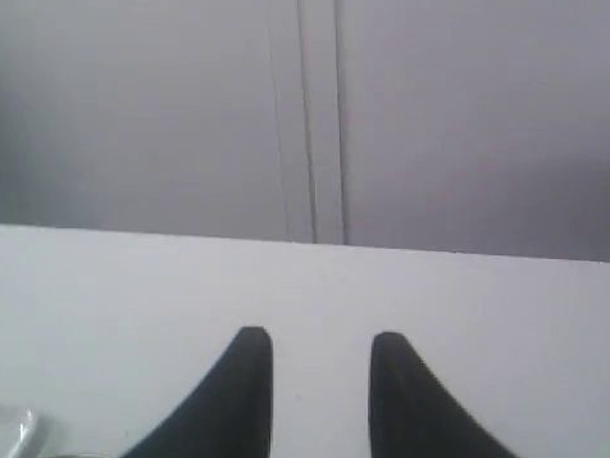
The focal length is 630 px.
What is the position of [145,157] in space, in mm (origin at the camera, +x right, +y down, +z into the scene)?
(-312, -141, 1243)

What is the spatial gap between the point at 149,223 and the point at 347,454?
2.876ft

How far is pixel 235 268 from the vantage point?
0.810m

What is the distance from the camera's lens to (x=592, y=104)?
1007 mm

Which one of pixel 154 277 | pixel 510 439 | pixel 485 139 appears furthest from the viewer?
pixel 485 139

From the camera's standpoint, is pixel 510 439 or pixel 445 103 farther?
pixel 445 103

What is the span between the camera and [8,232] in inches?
37.54

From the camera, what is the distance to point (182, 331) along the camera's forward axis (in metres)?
0.718

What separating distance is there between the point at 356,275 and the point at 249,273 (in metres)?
0.136

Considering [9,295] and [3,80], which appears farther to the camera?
[3,80]

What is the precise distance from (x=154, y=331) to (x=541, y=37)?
0.714 m

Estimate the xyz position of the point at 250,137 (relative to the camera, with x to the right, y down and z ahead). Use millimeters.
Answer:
(-101, -169, 1165)

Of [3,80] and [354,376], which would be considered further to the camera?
[3,80]

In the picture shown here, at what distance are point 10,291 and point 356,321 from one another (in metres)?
0.449

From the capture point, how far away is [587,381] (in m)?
0.599

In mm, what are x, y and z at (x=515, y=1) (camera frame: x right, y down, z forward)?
(318, -342, 937)

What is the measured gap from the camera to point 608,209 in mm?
1131

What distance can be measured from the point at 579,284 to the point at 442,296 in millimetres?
155

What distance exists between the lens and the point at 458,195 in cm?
113.7

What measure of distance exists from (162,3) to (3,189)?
0.585 meters

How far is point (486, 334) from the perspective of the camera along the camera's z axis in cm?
66.6

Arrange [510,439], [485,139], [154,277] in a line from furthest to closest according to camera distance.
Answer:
[485,139], [154,277], [510,439]

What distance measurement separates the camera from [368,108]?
1074mm
